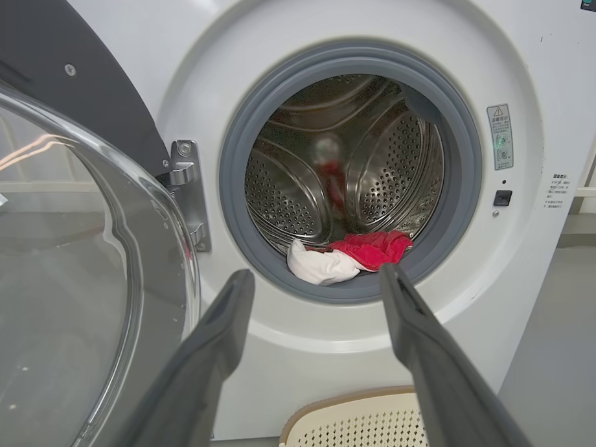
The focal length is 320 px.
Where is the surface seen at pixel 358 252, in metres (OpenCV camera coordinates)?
(0.090, 0.044, 0.477)

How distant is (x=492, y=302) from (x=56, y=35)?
536 millimetres

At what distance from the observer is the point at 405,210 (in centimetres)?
71.1

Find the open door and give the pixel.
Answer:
(28,251)

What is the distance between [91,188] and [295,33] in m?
0.230

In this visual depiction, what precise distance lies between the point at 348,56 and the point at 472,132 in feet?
0.544

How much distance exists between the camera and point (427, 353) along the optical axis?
69 mm

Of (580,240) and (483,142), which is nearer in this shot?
(483,142)

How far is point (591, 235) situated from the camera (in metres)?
1.201

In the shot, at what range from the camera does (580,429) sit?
1.801ft

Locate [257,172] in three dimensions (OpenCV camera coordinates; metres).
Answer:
(-0.084, -0.106, 0.669)

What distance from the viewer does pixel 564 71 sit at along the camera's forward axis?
310 mm

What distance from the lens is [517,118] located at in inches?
13.60

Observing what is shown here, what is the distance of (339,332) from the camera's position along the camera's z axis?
467 mm

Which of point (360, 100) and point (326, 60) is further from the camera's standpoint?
point (360, 100)

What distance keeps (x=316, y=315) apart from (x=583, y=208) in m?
1.573

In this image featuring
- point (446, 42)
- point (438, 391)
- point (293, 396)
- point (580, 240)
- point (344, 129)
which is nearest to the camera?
point (438, 391)

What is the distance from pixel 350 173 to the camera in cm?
69.1
